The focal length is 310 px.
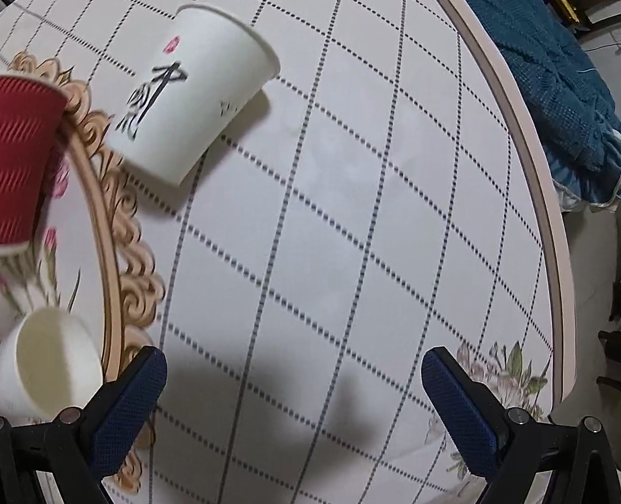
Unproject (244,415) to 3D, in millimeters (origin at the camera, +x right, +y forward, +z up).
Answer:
(-43, 184, -110)

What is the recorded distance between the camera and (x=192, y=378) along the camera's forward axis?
17.9 cm

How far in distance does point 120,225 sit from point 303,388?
0.161 meters

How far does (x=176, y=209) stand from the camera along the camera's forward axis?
178mm

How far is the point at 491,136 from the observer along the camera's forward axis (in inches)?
8.52

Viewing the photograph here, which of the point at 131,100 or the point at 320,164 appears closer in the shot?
the point at 131,100

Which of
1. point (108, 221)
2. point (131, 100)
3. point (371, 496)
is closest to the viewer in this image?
point (131, 100)

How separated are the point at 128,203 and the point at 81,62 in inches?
5.49

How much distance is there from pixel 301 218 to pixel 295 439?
0.500ft

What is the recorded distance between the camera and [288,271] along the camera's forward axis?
18.9 cm

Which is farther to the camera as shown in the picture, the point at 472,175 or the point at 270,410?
the point at 472,175

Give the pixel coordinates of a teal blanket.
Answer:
(562, 71)

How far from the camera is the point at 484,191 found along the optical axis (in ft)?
0.701

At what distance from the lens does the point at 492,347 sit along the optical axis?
215 mm

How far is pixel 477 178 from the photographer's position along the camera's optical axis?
0.698ft

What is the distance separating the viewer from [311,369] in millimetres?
191

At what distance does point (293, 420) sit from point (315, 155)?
17.7 centimetres

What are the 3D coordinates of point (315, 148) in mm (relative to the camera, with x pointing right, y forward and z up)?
(3, 192, 67)
